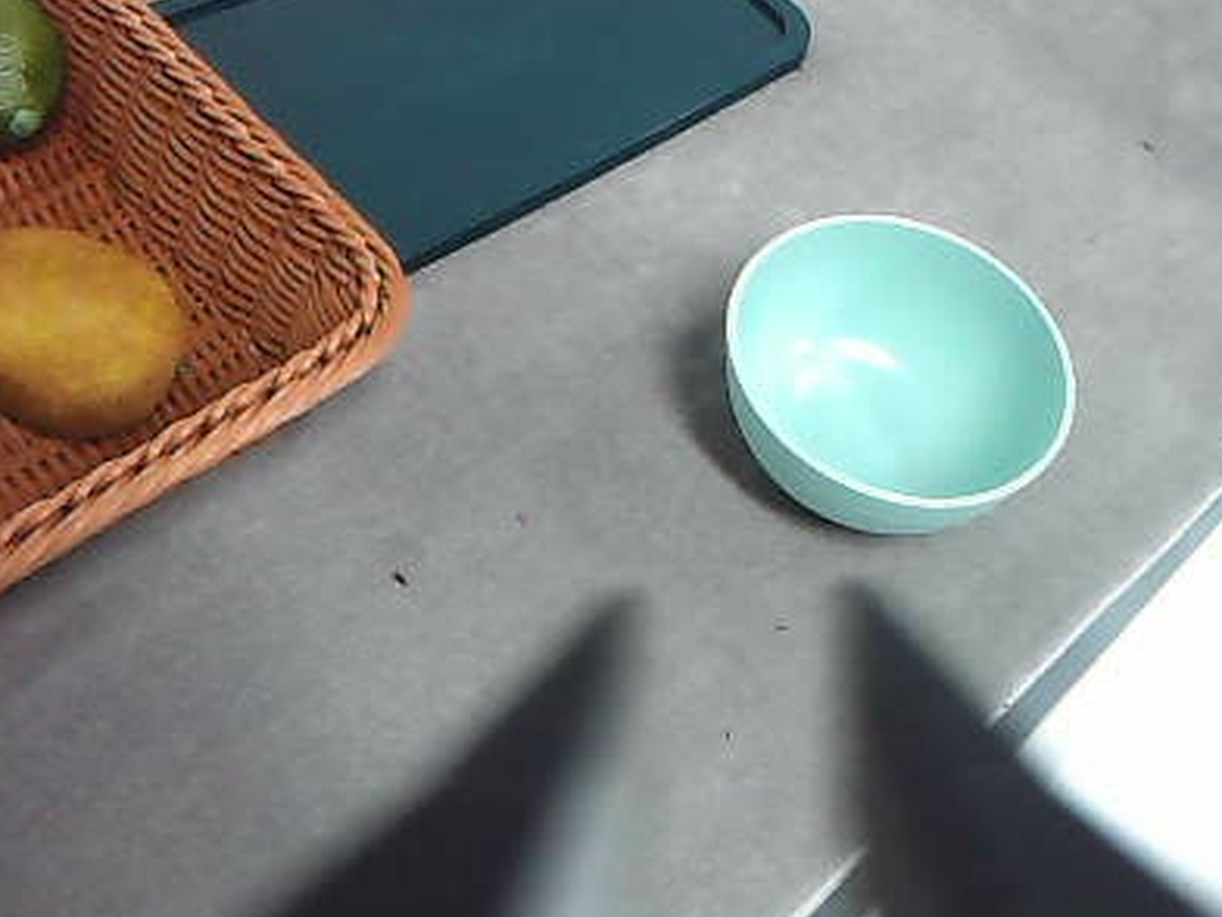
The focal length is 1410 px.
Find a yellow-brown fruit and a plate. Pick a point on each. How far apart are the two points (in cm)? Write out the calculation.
Yellow-brown fruit: at (60, 332), depth ≈ 40.9 cm
Plate: at (487, 42), depth ≈ 59.8 cm
Difference across the image ≈ 14.6 cm
Depth difference = 59.8 - 40.9 = 18.9 cm
Distance = sqrt(difference across the image^2 + depth difference^2) = sqrt(14.6^2 + 18.9^2) = 23.9 cm
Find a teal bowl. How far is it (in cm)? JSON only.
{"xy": [899, 372], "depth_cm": 53.5}
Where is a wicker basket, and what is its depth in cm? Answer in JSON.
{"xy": [191, 207], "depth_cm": 47.6}
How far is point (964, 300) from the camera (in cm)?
52.8
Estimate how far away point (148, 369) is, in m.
0.42
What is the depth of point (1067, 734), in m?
0.46
